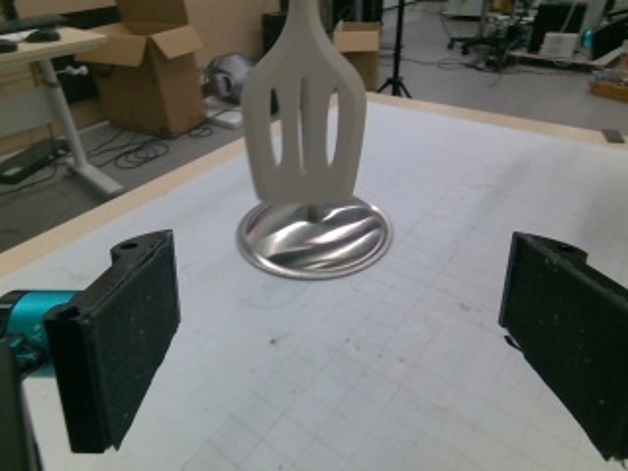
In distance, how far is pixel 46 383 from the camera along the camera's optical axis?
276mm

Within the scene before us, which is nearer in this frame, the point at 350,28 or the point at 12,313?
the point at 12,313

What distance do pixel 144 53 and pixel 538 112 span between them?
2115 mm

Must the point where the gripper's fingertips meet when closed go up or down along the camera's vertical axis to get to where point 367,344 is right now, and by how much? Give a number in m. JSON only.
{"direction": "down", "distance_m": 0.069}

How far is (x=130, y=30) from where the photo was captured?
90.30 inches

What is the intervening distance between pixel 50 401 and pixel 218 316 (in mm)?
121

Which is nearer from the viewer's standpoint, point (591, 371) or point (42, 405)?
point (591, 371)

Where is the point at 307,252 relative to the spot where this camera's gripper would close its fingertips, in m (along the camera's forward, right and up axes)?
(0.260, -0.012, -0.007)

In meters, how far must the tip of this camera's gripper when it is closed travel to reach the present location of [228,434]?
0.180

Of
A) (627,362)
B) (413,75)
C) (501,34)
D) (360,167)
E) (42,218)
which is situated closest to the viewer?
(627,362)

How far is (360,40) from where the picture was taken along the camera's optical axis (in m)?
2.723

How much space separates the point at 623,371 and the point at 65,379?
0.286 ft

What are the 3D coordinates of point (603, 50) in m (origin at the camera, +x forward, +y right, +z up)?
(0.361, 0.241, 0.154)

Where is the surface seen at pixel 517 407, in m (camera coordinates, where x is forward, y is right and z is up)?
(0.258, 0.121, -0.103)

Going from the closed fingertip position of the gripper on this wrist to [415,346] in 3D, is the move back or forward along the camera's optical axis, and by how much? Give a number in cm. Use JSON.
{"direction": "forward", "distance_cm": 18.3}

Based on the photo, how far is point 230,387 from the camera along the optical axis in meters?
0.272

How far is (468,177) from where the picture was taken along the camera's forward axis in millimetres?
493

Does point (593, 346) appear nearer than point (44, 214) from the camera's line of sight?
Yes

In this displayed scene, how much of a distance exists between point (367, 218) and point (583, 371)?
342 millimetres

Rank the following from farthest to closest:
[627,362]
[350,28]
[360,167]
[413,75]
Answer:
[413,75] > [350,28] > [360,167] > [627,362]

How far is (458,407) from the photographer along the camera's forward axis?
0.258 metres

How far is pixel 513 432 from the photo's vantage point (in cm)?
24.4

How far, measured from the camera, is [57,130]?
2.216 metres

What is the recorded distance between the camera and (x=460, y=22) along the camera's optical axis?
165.79 inches

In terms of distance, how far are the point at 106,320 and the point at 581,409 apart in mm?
84

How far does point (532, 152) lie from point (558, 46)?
318.7cm

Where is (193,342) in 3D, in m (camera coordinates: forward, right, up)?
(0.304, -0.087, -0.077)
